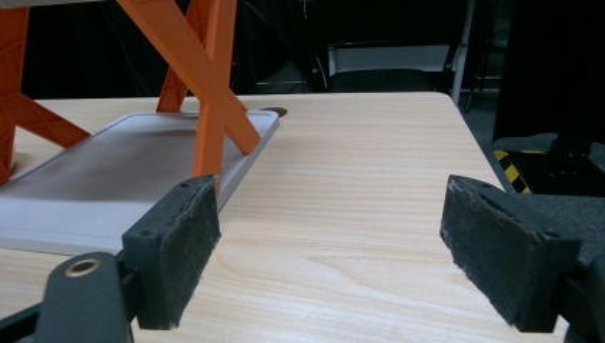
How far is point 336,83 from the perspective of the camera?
1.23 m

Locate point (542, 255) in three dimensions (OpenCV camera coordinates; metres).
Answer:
(0.047, 0.017, 0.061)

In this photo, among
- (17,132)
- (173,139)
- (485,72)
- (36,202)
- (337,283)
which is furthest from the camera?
(485,72)

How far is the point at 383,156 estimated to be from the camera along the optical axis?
31.3 cm

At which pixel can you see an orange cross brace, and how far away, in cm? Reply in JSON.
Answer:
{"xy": [211, 86], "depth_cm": 23.8}

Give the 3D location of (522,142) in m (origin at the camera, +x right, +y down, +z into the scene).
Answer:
(1.062, -0.139, 1.480)

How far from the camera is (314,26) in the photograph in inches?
36.31

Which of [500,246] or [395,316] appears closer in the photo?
[500,246]

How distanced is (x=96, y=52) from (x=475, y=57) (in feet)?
6.76

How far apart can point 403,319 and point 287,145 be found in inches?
8.96

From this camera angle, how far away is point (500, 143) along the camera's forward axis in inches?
59.15

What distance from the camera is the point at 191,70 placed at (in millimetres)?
214

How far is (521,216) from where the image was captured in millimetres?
68

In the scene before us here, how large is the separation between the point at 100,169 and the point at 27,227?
88 millimetres

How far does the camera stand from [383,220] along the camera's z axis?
0.23 meters

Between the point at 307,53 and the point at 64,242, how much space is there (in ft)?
7.02

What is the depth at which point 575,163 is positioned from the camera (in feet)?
4.01

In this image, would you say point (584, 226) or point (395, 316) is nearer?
point (395, 316)
